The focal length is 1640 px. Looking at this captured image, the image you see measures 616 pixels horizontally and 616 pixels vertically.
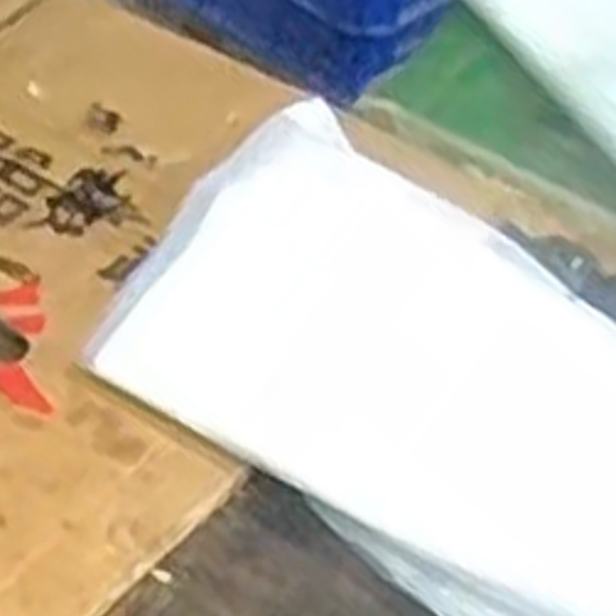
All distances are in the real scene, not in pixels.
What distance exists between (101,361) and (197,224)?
0.319ft

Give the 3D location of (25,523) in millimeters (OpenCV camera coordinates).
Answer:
(-122, 94, 705)

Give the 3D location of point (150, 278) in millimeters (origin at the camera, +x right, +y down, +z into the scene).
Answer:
(-78, -15, 811)

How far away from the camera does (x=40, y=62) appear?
957mm

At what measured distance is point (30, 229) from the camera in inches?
33.41

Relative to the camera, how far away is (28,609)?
677mm

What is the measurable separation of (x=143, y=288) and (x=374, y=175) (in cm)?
13.1

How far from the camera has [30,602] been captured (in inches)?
26.74

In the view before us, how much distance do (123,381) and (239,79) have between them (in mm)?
226

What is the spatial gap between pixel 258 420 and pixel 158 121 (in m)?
0.23

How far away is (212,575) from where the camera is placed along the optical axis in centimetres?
70.4

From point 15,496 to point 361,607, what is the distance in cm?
16.0

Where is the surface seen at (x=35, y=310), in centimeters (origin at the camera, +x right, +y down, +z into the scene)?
(-13.4, 0.1, 80.2)

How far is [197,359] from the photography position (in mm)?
779

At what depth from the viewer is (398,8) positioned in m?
1.74

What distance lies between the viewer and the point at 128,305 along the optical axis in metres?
0.80

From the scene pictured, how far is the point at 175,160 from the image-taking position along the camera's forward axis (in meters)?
0.89

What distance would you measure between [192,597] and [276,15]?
1.23 meters
